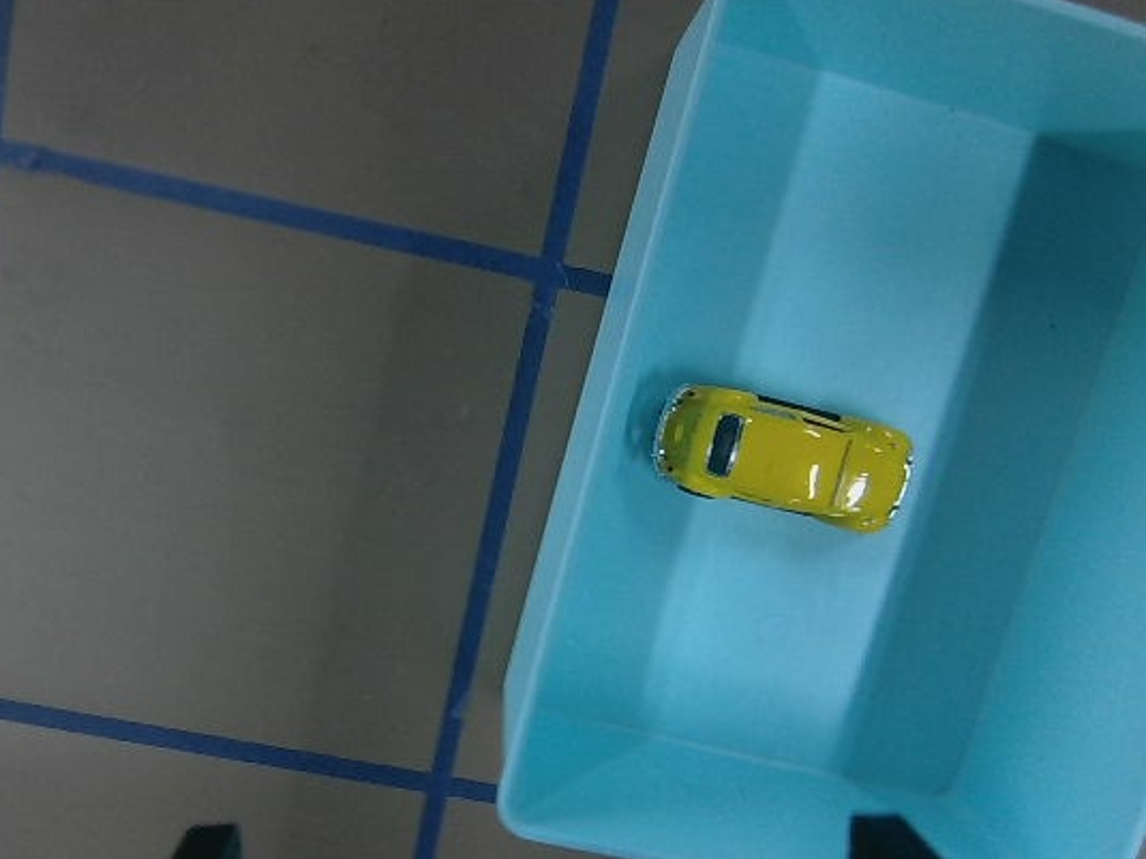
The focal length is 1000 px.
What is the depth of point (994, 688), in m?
0.475
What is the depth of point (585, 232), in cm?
43.9
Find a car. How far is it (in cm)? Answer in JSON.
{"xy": [740, 444], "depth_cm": 41.3}
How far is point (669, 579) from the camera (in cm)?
46.2
